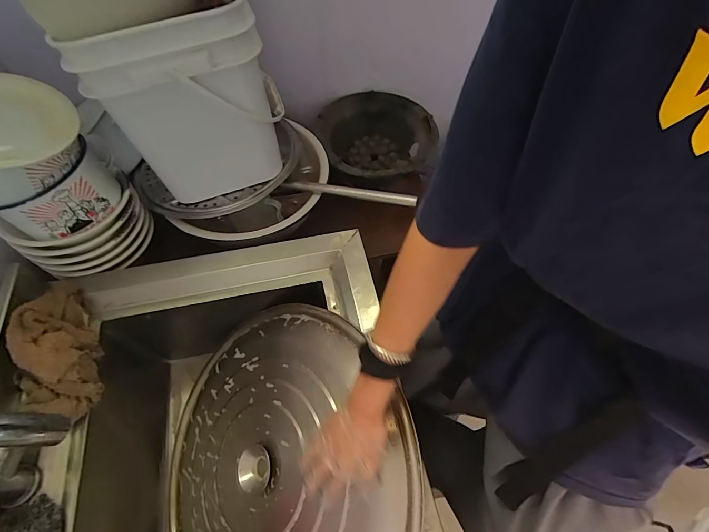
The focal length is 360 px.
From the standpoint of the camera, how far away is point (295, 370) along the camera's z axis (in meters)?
0.58

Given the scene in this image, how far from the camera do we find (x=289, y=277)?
2.078 ft

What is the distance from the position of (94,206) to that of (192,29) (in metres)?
0.32

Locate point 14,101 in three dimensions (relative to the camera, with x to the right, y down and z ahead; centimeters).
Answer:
(-45.9, -22.1, 48.4)

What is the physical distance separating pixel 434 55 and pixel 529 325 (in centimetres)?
87.4

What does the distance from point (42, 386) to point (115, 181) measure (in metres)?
0.33

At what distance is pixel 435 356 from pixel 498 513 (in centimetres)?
25.8

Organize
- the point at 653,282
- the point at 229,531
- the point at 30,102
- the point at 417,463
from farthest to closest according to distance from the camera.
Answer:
the point at 229,531 > the point at 30,102 > the point at 417,463 > the point at 653,282

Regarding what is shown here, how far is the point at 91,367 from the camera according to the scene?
0.53 m

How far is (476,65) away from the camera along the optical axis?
23.6 cm

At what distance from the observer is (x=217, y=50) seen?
0.46 meters

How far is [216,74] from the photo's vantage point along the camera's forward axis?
48.3 centimetres

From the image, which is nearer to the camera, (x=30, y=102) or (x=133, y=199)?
(x=30, y=102)

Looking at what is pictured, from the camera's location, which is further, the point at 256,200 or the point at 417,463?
the point at 256,200

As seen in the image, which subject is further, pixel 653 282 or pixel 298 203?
pixel 298 203

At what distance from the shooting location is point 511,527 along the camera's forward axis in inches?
21.18

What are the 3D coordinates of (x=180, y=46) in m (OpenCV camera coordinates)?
(-0.216, -0.272, 0.444)

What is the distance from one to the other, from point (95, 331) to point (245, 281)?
0.24m

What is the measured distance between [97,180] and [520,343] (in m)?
0.65

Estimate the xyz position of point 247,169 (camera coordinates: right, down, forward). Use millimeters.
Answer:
(-197, -178, 660)

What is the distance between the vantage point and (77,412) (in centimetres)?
49.8

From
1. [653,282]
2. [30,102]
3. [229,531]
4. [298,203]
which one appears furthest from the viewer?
[298,203]

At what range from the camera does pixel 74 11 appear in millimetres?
509
